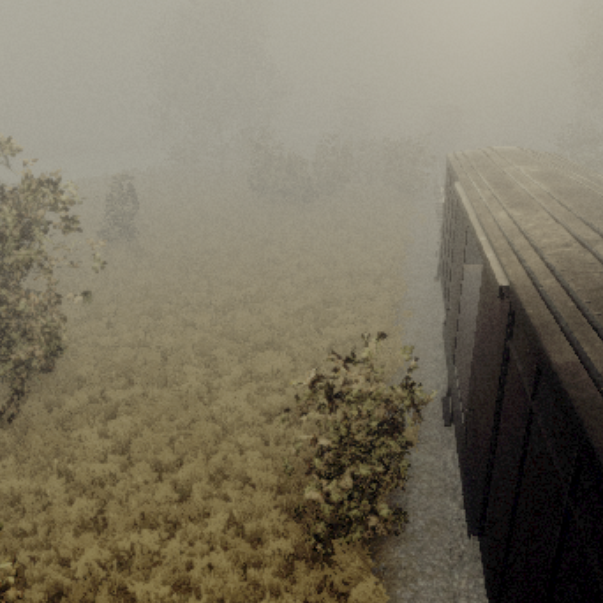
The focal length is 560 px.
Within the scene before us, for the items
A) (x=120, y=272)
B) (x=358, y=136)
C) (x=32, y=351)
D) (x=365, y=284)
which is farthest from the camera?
(x=358, y=136)

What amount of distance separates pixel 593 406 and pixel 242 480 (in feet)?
29.8

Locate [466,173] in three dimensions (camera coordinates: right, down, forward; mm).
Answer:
(3940, -2985, 13591)

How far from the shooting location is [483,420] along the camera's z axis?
7406mm

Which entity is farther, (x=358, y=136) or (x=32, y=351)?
(x=358, y=136)

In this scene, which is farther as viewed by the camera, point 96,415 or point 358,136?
point 358,136

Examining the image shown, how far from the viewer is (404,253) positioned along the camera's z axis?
25437 millimetres

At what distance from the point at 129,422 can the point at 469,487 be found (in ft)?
27.0

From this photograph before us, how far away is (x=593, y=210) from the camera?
8.45 meters

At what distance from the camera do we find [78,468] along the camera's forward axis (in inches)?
451

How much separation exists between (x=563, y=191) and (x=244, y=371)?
9.20 metres

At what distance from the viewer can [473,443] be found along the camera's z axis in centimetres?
824

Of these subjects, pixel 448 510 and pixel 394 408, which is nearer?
pixel 394 408

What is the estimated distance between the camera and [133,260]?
2640 centimetres

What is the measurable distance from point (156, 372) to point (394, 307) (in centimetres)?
900

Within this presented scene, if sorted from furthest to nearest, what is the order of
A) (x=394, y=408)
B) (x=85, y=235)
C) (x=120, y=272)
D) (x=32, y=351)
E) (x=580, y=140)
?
(x=580, y=140) > (x=85, y=235) > (x=120, y=272) > (x=32, y=351) > (x=394, y=408)

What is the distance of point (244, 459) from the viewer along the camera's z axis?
1162 cm

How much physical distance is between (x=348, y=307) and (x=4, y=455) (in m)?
11.9

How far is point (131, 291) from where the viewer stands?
2262 cm

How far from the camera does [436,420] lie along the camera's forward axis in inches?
494
